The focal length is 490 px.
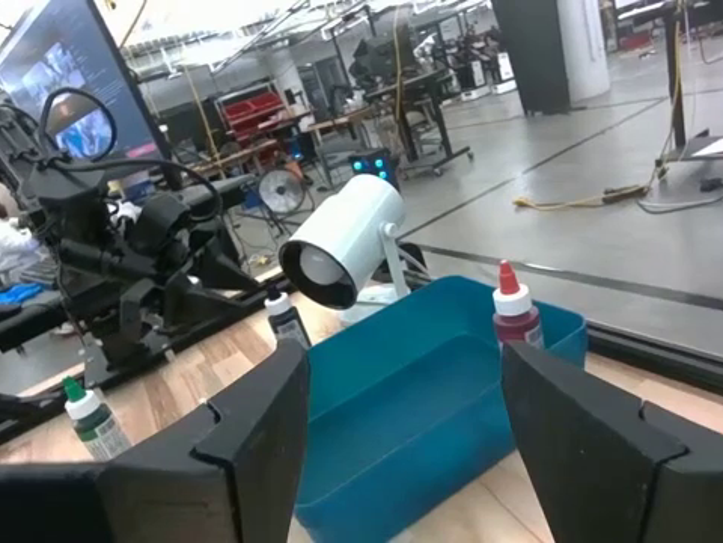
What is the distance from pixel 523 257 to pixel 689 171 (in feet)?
4.533

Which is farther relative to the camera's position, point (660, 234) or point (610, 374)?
point (660, 234)

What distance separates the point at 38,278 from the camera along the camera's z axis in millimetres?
1237

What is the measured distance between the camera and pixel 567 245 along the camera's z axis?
108.72 inches

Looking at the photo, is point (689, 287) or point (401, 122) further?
point (401, 122)

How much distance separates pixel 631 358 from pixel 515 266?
7.903 ft

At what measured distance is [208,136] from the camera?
172.73 inches

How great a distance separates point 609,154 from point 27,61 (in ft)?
13.094

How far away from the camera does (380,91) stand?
15.931 feet

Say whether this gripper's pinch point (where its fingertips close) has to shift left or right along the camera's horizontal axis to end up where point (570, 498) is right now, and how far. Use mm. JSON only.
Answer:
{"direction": "right", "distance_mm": 24}

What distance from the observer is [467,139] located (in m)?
5.428

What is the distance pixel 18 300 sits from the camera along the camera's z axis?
43.86 inches

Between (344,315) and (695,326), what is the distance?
66.33 inches

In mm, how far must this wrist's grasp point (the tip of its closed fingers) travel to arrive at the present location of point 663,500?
58

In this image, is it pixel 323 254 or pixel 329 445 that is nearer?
pixel 329 445

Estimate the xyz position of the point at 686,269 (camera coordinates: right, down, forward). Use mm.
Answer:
(1444, -10, 2156)

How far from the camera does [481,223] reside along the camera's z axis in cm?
354.9

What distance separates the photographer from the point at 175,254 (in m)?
0.528

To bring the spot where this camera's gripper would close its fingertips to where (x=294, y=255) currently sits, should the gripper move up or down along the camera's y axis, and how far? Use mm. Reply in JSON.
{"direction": "up", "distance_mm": 38}

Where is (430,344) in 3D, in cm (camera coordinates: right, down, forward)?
(7.3, 7.8, 52.1)

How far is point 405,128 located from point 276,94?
53.12 inches

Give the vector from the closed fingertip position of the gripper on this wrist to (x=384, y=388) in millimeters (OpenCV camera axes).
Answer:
(13, 98, 379)

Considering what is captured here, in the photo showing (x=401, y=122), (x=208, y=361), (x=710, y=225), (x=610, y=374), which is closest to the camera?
(x=610, y=374)

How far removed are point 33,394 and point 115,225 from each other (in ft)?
1.261

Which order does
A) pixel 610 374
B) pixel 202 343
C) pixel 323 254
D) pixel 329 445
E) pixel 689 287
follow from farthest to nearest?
pixel 689 287 > pixel 202 343 > pixel 323 254 > pixel 329 445 > pixel 610 374

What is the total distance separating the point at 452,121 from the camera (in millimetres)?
5347

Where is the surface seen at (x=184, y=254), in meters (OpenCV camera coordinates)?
(-0.196, -0.019, 0.539)
